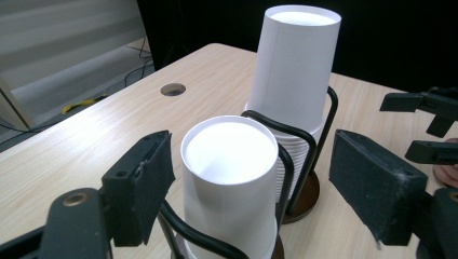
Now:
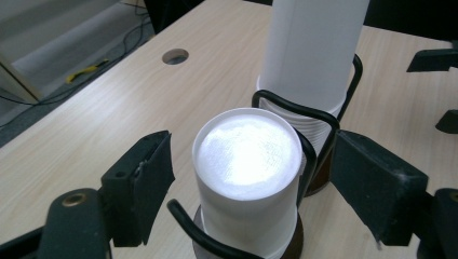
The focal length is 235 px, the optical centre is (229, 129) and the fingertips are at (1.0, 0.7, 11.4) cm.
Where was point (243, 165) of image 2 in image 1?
[226, 159]
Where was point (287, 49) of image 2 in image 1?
[271, 74]
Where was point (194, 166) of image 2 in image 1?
[181, 158]
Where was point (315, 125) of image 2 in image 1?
[297, 146]
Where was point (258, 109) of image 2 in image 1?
[242, 117]
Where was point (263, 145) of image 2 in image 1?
[245, 145]
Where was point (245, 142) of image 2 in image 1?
[230, 142]
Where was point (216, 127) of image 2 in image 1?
[204, 130]
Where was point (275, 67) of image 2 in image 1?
[261, 90]
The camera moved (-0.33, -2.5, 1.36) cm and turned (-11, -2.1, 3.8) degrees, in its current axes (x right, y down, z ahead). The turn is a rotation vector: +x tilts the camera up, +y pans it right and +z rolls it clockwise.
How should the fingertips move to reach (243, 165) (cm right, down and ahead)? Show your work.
In image 1: (226, 159)
Lens distortion: small
Corrected for the turn = (226, 159) rotated by (11, 2.1, -3.8) degrees = (235, 114)
Shift in y = 114 - 165 = -51 px
Pixels from centre = 114 - 129 = -15 px
Depth = (focal length * move down - pixels from centre * move ahead) / shift = (235 * (-2.5) - (-15) * 1.36) / (-51) = (-587.5 - (-20.4)) / (-51) = -567.1 / (-51) = 11.1 cm
Right of the camera = (x - centre x) * depth / focal length = (243 - 229) * 11.1 / 235 = 0.7 cm
Down from the camera = (y - centre y) * depth / focal length = (165 - 129) * 11.1 / 235 = 1.7 cm
From the fingertips = (right, down, depth) - fingertips = (0.7, 1.7, 11.1) - (1.0, 0.7, 11.4) = (-0.3, 1.0, -0.3) cm
Would closing now pinch that exact spot? yes
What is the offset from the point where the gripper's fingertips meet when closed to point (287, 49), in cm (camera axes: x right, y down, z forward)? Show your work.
In image 1: (271, 74)
Lens distortion: small
Corrected for the turn = (271, 74) rotated by (11, 2.1, -3.8) degrees = (278, 20)
Shift in y = 20 - 49 = -29 px
Pixels from centre = 20 - 129 = -109 px
Depth = (focal length * move down - pixels from centre * move ahead) / shift = (235 * (-2.5) - (-109) * 1.36) / (-29) = (-587.5 - (-148.24)) / (-29) = -439.26 / (-29) = 15.1 cm
Right of the camera = (x - centre x) * depth / focal length = (287 - 229) * 15.1 / 235 = 3.7 cm
Down from the camera = (y - centre y) * depth / focal length = (49 - 129) * 15.1 / 235 = -5.1 cm
From the fingertips = (right, down, depth) - fingertips = (3.7, -5.1, 15.1) - (1.0, 0.7, 11.4) = (2.7, -5.8, 3.7) cm
Would closing now pinch that exact spot? no
